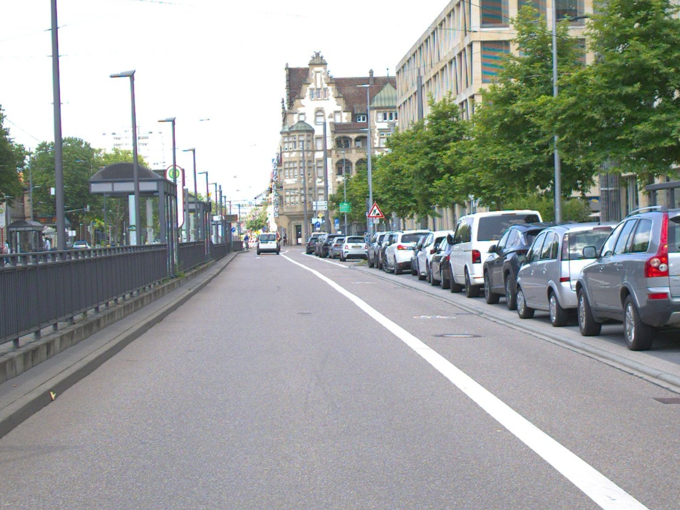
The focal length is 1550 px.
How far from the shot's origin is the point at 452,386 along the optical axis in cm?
1518

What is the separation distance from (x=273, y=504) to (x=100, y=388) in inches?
263

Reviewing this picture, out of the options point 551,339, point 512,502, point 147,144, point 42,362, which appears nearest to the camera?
point 512,502

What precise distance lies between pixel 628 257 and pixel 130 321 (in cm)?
821

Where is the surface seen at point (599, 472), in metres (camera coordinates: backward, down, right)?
(-9.39, 1.31, 1.58)

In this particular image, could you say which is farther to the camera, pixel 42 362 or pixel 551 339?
pixel 551 339

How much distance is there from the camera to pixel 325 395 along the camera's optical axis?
14.1 metres

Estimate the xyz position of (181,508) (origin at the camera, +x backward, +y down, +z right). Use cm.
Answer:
(-810, 132, -83)

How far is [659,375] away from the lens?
16.7 m

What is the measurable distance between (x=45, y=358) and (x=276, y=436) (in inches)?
211

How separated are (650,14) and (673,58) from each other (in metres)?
1.78

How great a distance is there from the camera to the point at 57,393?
533 inches

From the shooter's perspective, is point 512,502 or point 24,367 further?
point 24,367

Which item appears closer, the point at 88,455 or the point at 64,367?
the point at 88,455

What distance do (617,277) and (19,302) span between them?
876cm

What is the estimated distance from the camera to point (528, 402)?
13799mm

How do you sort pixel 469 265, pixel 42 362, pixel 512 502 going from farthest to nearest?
pixel 469 265
pixel 42 362
pixel 512 502

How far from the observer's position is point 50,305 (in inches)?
678

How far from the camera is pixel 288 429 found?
38.2ft

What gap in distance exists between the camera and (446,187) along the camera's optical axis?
75.3 meters

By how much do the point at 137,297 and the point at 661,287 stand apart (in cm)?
1112

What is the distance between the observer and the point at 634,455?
33.7 feet

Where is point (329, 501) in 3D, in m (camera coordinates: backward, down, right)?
(-8.29, 1.31, -0.05)
